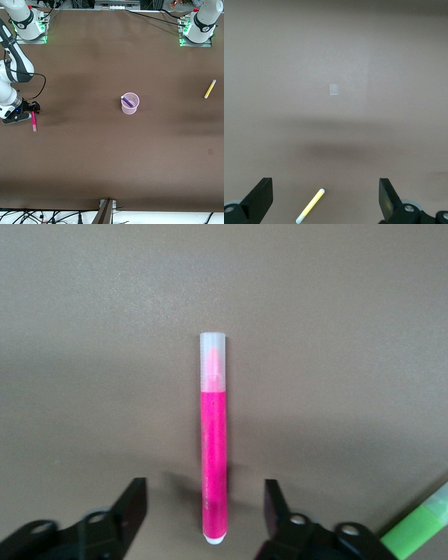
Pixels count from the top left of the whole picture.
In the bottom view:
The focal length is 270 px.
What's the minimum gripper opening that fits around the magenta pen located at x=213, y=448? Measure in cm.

Approximately 1.6 centimeters.

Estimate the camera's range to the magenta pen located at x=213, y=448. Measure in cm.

Approximately 16.6 centimeters.

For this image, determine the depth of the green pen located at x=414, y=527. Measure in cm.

Approximately 16.4 centimeters.

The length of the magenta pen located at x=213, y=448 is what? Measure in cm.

Approximately 13.1 centimeters.

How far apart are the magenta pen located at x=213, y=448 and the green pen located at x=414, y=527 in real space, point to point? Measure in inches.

Approximately 5.2 inches.

